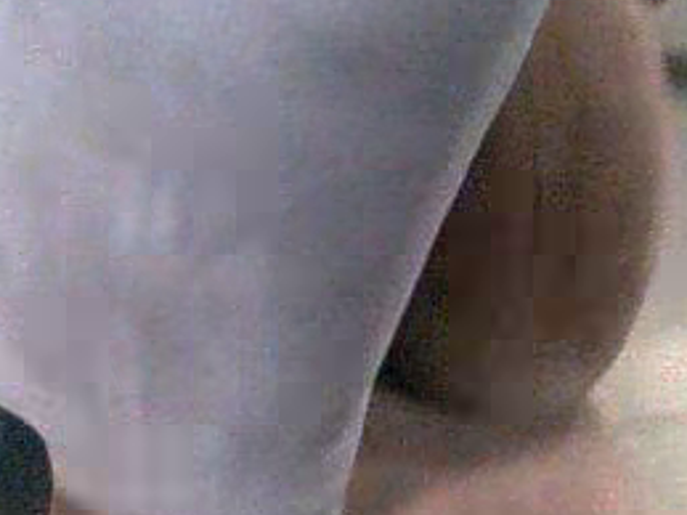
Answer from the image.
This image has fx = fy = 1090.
> Range to the surface at (x=51, y=22)?
[A] 0.64 m [B] 1.12 m [C] 0.36 m
[C] 0.36 m
> For the log: distance between the surface at (x=51, y=22) and the surface at (x=643, y=226)?
[A] 0.16 m [B] 0.31 m [C] 0.04 m [D] 0.08 m
[B] 0.31 m
> What is the depth value of the surface at (x=643, y=226)?
[A] 0.17 m [B] 0.31 m [C] 0.55 m
[C] 0.55 m
